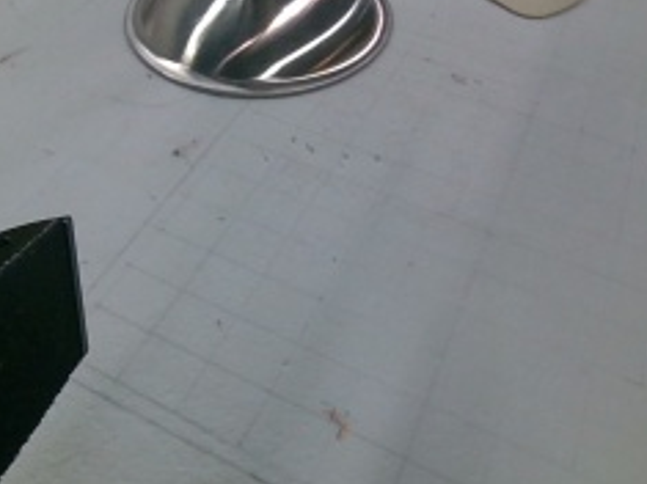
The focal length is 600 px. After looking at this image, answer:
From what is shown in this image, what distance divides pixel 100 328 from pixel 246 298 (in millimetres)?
52

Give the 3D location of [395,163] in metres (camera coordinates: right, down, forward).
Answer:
(0.032, -0.035, 0.264)

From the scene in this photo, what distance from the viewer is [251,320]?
0.703 feet

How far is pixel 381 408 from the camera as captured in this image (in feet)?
0.647

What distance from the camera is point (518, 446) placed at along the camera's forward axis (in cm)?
19.2

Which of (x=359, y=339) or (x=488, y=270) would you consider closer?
(x=359, y=339)

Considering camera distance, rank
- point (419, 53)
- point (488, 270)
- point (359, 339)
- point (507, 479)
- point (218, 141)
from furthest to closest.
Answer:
point (419, 53) → point (218, 141) → point (488, 270) → point (359, 339) → point (507, 479)

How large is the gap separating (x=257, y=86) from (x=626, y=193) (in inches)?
6.84

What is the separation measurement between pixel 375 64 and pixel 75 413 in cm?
21.5

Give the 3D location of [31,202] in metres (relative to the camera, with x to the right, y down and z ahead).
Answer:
(-0.120, -0.017, 0.242)

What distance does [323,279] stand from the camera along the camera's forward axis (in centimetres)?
22.6

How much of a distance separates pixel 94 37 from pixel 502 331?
0.831 feet

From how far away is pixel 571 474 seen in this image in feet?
0.616

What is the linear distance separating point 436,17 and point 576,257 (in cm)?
16.9

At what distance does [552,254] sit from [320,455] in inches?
4.74

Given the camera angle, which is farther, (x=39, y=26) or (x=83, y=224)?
(x=39, y=26)

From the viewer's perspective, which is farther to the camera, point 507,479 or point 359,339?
point 359,339

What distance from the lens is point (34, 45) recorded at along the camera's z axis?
30.6 centimetres

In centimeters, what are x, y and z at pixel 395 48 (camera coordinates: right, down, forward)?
(3.8, -10.4, 31.7)

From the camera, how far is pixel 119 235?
234 mm

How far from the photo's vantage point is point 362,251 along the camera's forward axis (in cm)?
23.5

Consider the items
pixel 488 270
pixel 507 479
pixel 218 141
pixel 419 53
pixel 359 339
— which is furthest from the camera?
pixel 419 53

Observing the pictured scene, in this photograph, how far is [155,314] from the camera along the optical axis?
0.214 meters
